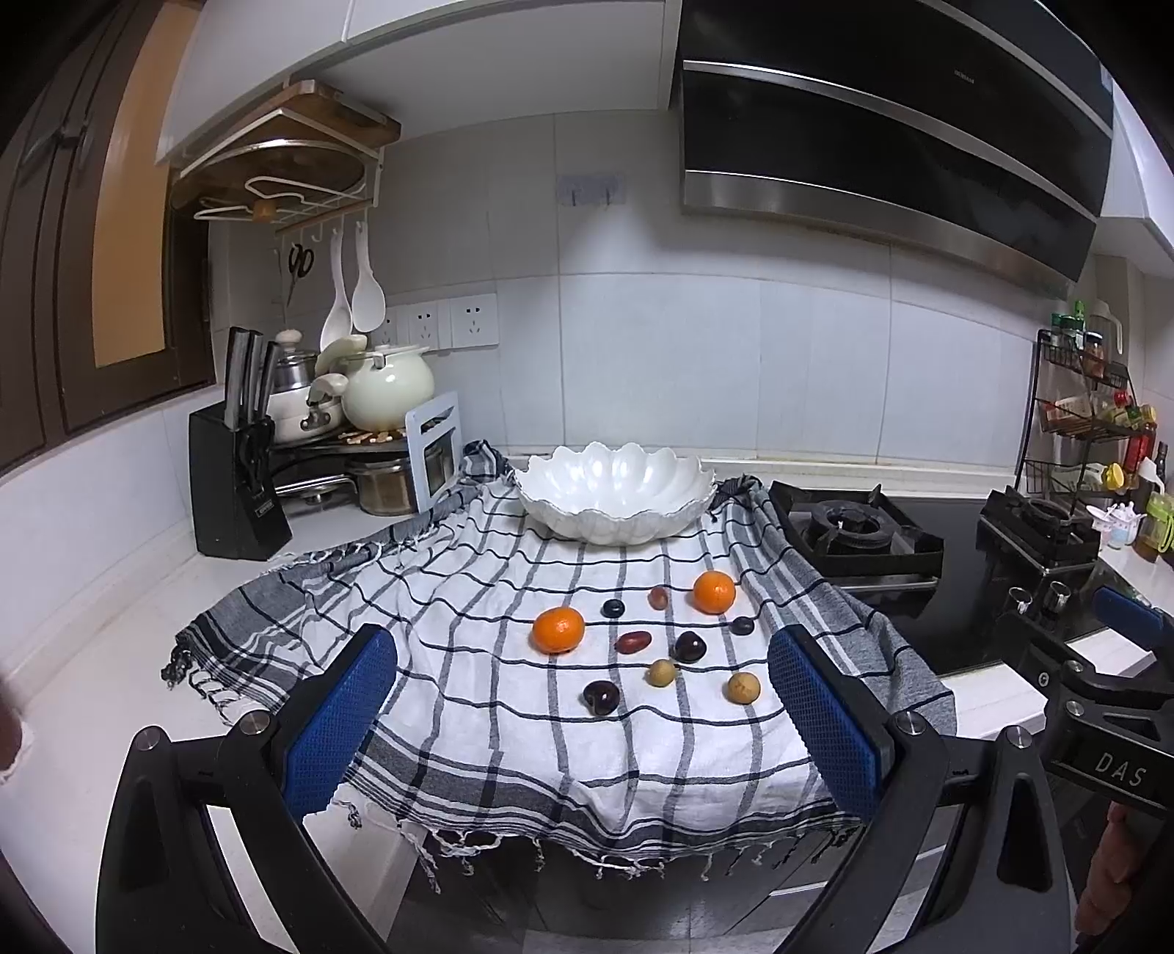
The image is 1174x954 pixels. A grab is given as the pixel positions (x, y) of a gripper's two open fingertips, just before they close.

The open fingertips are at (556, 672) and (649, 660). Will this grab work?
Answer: No

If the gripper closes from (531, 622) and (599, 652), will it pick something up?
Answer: Yes

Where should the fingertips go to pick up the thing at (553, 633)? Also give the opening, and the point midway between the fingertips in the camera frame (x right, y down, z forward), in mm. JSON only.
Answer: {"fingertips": [[520, 633], [599, 647]], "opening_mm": 76, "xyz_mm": [-20, 128, 393]}

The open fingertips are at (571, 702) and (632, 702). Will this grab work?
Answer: Yes

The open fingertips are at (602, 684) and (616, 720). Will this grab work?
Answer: Yes

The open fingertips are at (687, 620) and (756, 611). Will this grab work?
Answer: No

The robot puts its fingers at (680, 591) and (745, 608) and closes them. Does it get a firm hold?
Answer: Yes

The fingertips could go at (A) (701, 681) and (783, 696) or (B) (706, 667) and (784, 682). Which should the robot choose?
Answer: A

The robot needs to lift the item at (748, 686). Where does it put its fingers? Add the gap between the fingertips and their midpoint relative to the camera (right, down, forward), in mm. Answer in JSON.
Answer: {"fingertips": [[734, 718], [746, 669]], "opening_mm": 59, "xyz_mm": [128, 156, 323]}

